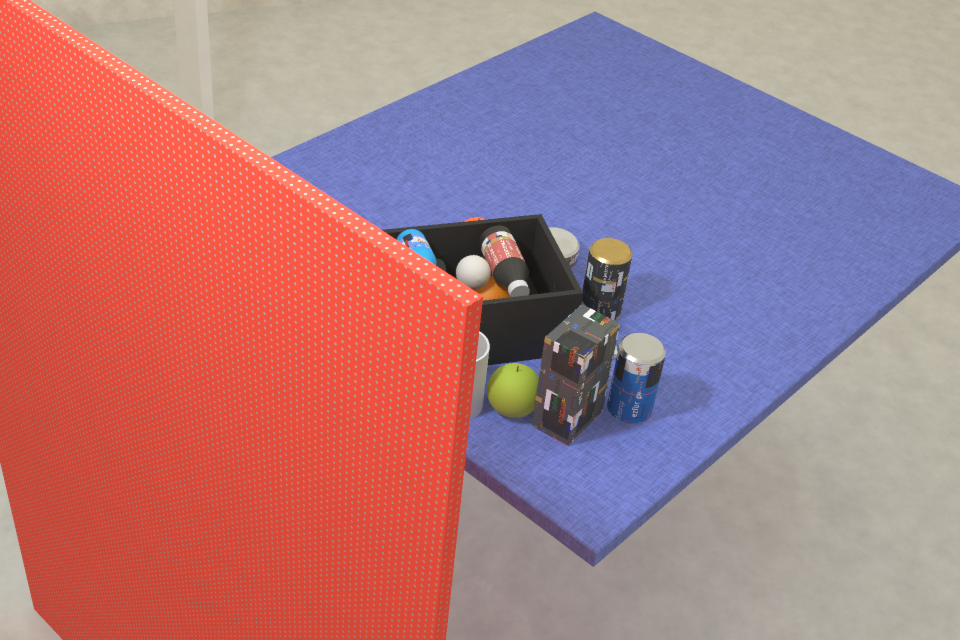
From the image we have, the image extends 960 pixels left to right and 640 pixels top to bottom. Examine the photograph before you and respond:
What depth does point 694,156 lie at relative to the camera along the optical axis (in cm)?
239.3

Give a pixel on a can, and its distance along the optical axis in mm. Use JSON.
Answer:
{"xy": [607, 276], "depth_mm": 1931}

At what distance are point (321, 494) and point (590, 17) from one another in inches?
66.82

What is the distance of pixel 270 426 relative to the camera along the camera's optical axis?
55.39 inches

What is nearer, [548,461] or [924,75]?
[548,461]

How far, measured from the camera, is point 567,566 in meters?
2.612

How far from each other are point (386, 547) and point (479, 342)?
501 millimetres

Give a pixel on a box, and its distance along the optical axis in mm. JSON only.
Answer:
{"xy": [574, 374], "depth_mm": 1699}

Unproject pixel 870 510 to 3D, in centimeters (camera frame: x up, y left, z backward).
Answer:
(-42.0, -86.0, -280.2)

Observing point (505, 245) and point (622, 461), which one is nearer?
point (622, 461)

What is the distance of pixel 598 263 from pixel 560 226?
27.4 centimetres

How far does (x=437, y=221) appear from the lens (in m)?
2.165

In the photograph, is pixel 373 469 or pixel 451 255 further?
pixel 451 255

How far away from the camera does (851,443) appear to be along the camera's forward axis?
2960mm

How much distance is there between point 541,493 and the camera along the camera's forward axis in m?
1.708

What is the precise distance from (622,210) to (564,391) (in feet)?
1.972

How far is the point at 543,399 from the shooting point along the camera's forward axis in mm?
1761

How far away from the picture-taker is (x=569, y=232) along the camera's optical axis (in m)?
2.112

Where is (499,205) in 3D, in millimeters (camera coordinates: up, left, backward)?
(200, -34, -2217)
